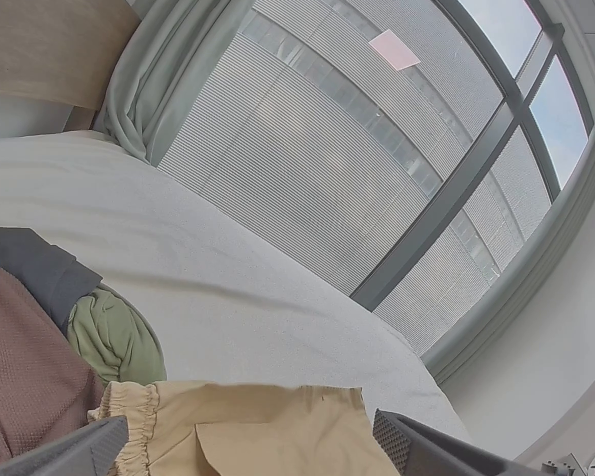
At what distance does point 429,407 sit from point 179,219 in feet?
3.30

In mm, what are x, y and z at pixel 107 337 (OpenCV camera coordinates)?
(-169, 85, 185)

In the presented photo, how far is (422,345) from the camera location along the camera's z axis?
171.4cm

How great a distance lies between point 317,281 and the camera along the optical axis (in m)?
1.19

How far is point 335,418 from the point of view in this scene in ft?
1.22

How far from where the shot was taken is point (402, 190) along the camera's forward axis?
144.9 cm

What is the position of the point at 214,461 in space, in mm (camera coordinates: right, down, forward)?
(-57, 166, 146)

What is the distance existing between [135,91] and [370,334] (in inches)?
50.33

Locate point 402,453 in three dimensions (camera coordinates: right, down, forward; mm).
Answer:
(39, 69, 69)

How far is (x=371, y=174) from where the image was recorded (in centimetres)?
137.0

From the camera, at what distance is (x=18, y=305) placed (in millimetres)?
125

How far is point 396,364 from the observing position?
0.92 meters

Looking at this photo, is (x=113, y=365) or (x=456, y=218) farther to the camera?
(x=456, y=218)

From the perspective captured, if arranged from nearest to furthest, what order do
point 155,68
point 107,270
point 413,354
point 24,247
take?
point 24,247 → point 107,270 → point 155,68 → point 413,354

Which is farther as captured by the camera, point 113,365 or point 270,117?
point 270,117

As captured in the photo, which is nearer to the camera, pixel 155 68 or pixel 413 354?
pixel 155 68

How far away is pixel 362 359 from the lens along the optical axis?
2.343ft

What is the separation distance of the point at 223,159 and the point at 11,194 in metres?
0.94

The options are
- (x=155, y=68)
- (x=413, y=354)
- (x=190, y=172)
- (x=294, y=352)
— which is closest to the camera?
(x=294, y=352)

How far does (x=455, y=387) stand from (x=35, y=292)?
2.29 m

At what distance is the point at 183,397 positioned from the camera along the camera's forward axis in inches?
5.86

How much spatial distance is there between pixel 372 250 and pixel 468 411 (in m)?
1.36

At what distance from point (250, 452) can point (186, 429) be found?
7.8 centimetres
